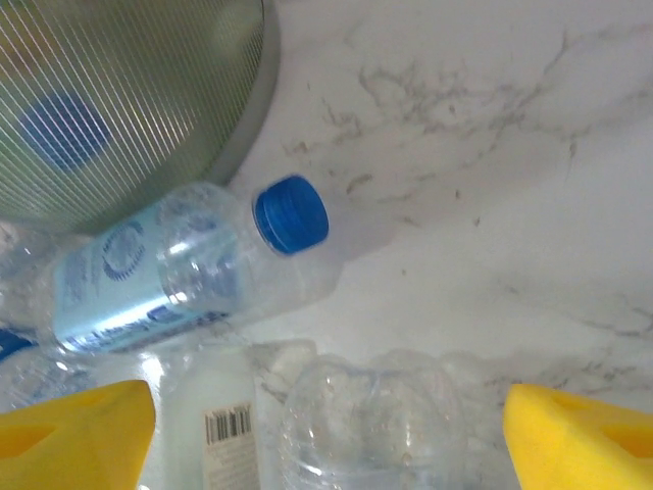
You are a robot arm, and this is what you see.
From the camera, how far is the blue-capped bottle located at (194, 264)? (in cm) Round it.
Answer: approx. 17 centimetres
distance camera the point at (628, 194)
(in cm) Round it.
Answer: approx. 14 centimetres
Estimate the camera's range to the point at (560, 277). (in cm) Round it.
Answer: approx. 15 centimetres
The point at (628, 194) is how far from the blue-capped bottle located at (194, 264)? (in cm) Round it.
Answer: approx. 17 centimetres
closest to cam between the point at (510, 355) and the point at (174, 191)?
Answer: the point at (510, 355)
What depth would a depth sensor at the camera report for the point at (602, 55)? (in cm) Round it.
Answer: approx. 16 centimetres
